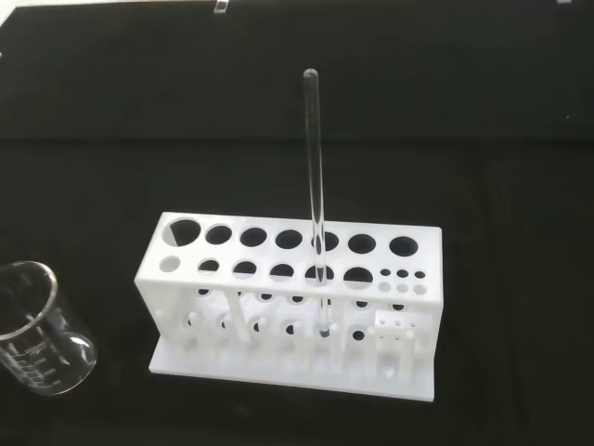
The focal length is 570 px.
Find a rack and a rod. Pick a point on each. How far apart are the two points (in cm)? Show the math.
Rack: pixel (297, 307), depth ≈ 49.8 cm
Rod: pixel (316, 186), depth ≈ 36.5 cm
Difference across the image ≈ 9.8 cm
Depth difference = 49.8 - 36.5 = 13.3 cm
Total distance = √(difference across the image² + depth difference²) = √(9.8² + 13.3²) = 16.5 cm
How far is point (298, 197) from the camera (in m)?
0.598
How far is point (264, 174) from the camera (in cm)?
62.6
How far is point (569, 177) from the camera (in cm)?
58.7
